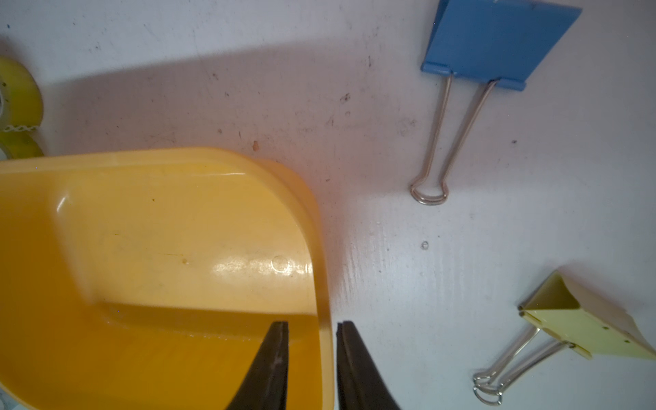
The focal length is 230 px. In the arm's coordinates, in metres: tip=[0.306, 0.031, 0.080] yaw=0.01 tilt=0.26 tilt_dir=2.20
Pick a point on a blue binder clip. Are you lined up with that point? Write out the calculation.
Blue binder clip: pixel (493, 39)
Where the gripper would land: (324, 318)
Gap right in the picture: about 0.072 m
Gap up in the picture: about 0.116 m
Picture right, in the arm's axes = (cos(yaw), sin(yaw)) = (cos(0.01), sin(0.01)) = (1.000, 0.010)
Picture up, in the arm's axes = (-sin(yaw), cos(yaw)) = (-0.010, 1.000)
Move = gap right * picture right + gap up * picture up = 0.072 * (1.000, 0.010) + 0.116 * (-0.010, 1.000) = (0.071, 0.117) m
New position = tip + move = (0.306, 0.031) + (0.071, 0.117) = (0.377, 0.148) m
Distance to move = sqrt(0.071^2 + 0.117^2) = 0.137 m
Lined up (within 0.02 m)? 0.137 >= 0.02, so no
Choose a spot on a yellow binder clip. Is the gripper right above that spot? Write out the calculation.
Yellow binder clip: pixel (591, 326)
Where the gripper would land: (324, 318)
Gap right in the picture: about 0.145 m
Gap up in the picture: about -0.020 m
Picture right, in the arm's axes = (cos(yaw), sin(yaw)) = (cos(0.01), sin(0.01)) = (1.000, 0.010)
Picture up, in the arm's axes = (-sin(yaw), cos(yaw)) = (-0.010, 1.000)
Move = gap right * picture right + gap up * picture up = 0.145 * (1.000, 0.010) + (-0.020) * (-0.010, 1.000) = (0.145, -0.019) m
New position = tip + move = (0.306, 0.031) + (0.145, -0.019) = (0.451, 0.012) m
Distance to move = sqrt(0.145^2 + (-0.019)^2) = 0.146 m
Lined up (within 0.02 m)? 0.146 >= 0.02, so no
